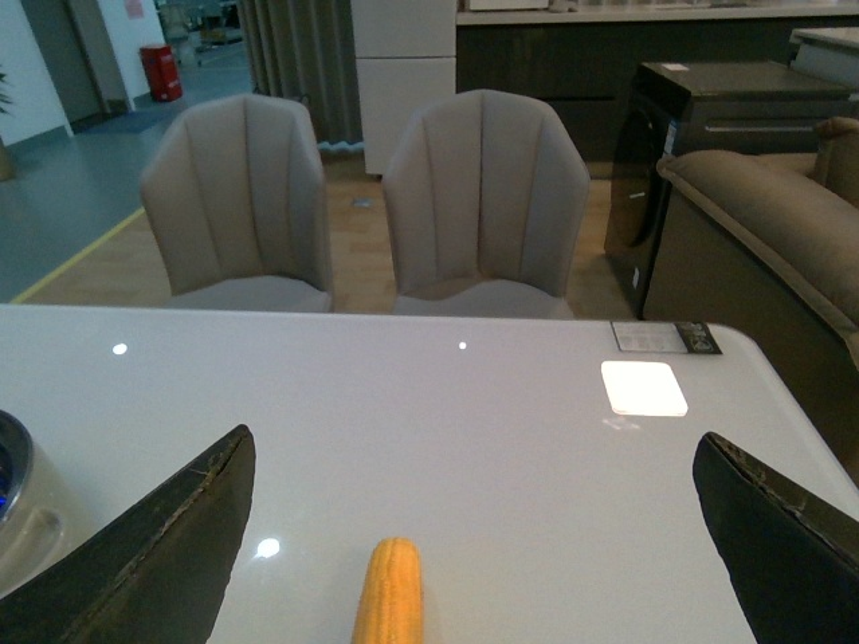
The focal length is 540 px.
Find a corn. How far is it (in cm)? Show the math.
Position in the image: (389, 617)
Edges: (363, 590), (420, 590)
Span in pixels = 420 - 363 = 57 px
Actual span ≈ 4.1 cm
Distance = focal length · actual span / span in pixels = 540 · 4.1 / 57 = 38.8 cm
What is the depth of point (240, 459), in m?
0.092
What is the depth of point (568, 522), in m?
0.492
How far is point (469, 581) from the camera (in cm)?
43.6
